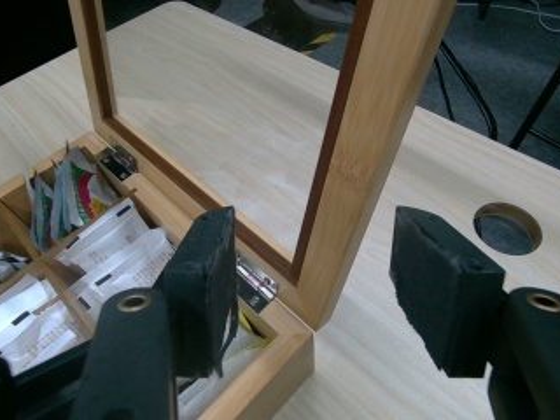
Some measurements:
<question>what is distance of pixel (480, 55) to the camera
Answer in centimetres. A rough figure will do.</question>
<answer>Maybe 145 cm.</answer>
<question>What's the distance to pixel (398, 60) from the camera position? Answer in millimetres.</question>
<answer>Close to 105 mm.</answer>
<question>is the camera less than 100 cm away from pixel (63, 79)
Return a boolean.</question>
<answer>true</answer>
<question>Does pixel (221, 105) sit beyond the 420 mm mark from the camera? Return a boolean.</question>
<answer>false</answer>
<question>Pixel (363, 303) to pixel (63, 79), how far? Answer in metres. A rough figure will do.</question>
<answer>Estimated: 0.45 m.</answer>
